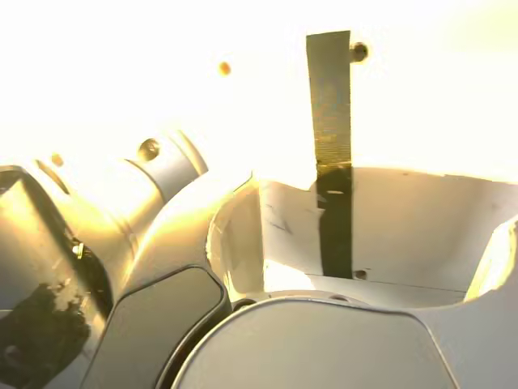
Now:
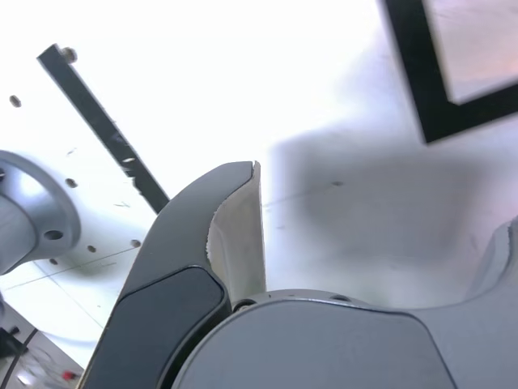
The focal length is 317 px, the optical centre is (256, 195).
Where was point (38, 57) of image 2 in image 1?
[308, 37]
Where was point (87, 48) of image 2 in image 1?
[393, 57]
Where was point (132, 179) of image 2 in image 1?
[321, 211]
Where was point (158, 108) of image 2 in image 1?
[428, 160]
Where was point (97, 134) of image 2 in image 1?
[316, 152]
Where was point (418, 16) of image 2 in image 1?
out of view
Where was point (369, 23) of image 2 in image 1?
out of view
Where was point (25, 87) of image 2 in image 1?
[255, 61]
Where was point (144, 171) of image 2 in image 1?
[345, 210]
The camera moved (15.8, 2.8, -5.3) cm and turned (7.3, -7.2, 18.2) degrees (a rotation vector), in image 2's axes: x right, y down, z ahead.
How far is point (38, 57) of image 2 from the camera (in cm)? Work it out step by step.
Same point in image 1: (308, 37)
Lens distortion: small
Corrected for the turn = (308, 37) rotated by (-7.3, 7.2, -18.2) degrees = (301, 68)
Shift in x = 301 - 38 = 263 px
Pixels from centre = 301 - 256 = 45 px
Depth = (focal length × move right - pixels from centre × move ahead) / shift = (317 × 15.8 - 45 × (-5.3)) / 263 = (5008.6 - (-238.5)) / 263 = 5247.1 / 263 = 20.0 cm
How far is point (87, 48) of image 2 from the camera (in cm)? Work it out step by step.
Same point in image 1: (393, 57)
Lens distortion: small
Corrected for the turn = (393, 57) rotated by (-7.3, 7.2, -18.2) degrees = (388, 55)
Shift in x = 388 - 87 = 301 px
Pixels from centre = 388 - 256 = 132 px
Depth = (focal length × move right - pixels from centre × move ahead) / shift = (317 × 15.8 - 132 × (-5.3)) / 301 = (5008.6 - (-699.6)) / 301 = 5708.2 / 301 = 19.0 cm
